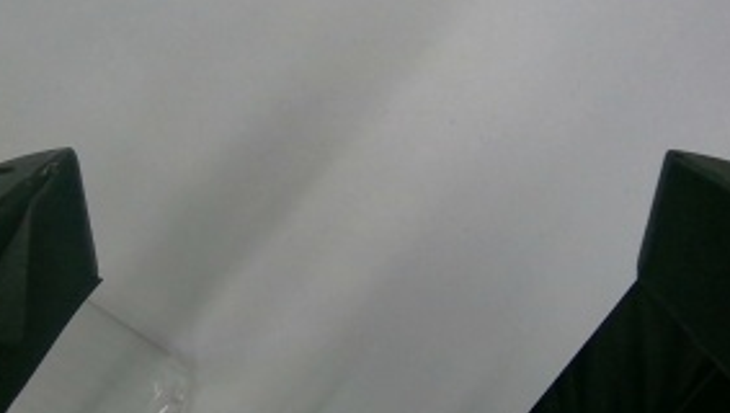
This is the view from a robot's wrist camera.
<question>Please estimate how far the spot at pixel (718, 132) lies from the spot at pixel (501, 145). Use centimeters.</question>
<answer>~9.1cm.</answer>
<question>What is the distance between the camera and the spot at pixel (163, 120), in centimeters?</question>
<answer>~16.8cm.</answer>
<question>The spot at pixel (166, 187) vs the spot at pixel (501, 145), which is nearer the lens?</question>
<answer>The spot at pixel (166, 187).</answer>
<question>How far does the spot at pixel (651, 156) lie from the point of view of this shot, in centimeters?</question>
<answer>~21.3cm.</answer>
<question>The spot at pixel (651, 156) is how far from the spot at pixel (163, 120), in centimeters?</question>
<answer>~17.5cm.</answer>
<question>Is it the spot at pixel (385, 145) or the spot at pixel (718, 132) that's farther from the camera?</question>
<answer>The spot at pixel (718, 132).</answer>
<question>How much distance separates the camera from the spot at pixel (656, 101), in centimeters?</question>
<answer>~21.0cm.</answer>
